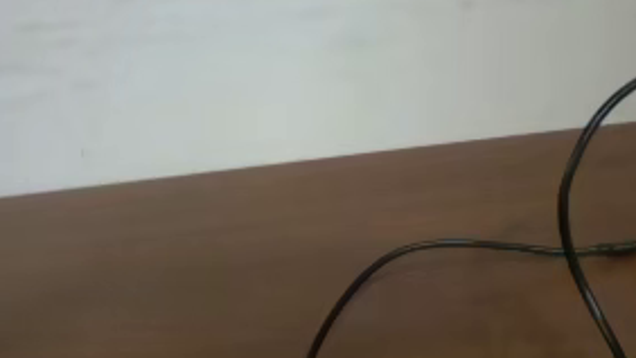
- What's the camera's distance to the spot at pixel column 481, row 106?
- The camera is 60.6 centimetres from the spot at pixel column 481, row 106.
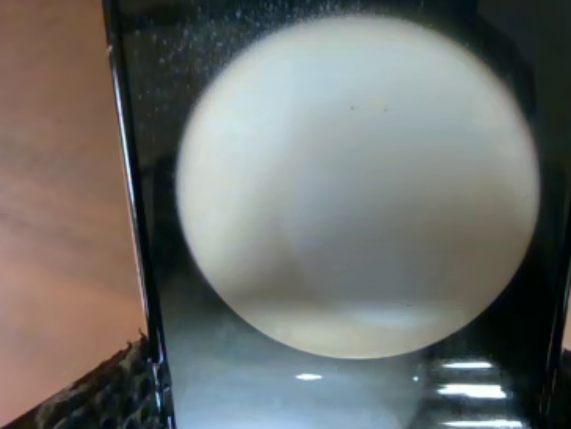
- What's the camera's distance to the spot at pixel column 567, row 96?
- The camera is 7.6 centimetres from the spot at pixel column 567, row 96.
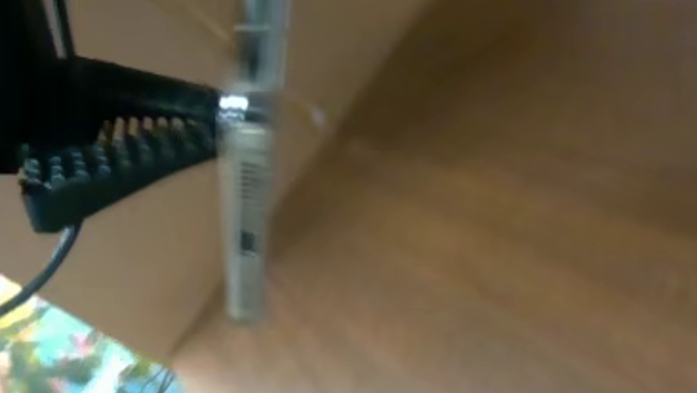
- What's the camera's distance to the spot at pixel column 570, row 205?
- The camera is 46.2 centimetres from the spot at pixel column 570, row 205.
